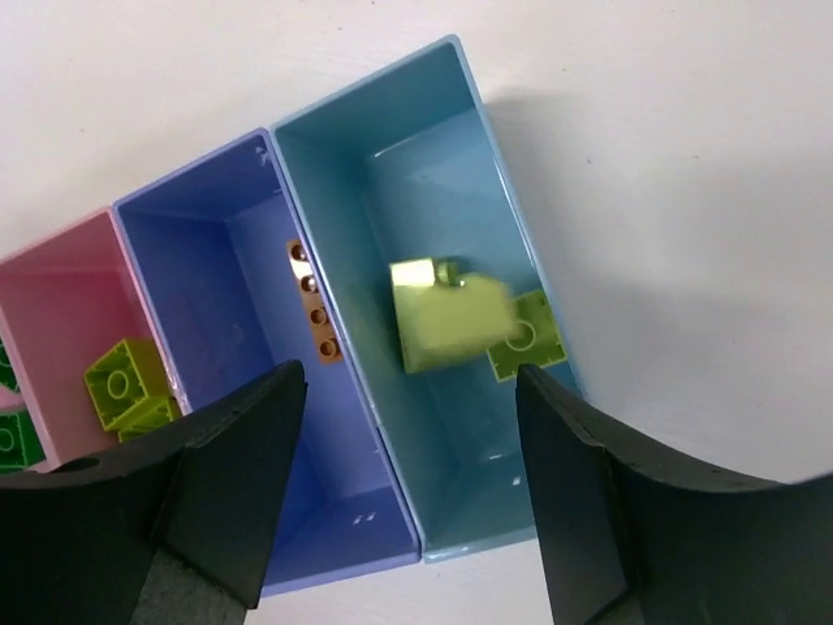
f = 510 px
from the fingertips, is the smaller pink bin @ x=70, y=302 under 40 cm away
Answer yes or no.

Yes

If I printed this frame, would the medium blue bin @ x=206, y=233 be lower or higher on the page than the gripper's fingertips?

In the frame, the medium blue bin @ x=206, y=233 appears higher than the gripper's fingertips.

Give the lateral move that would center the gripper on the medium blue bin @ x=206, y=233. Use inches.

It comes to 4.0 in left.

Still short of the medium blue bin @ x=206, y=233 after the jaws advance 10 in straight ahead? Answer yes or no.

No

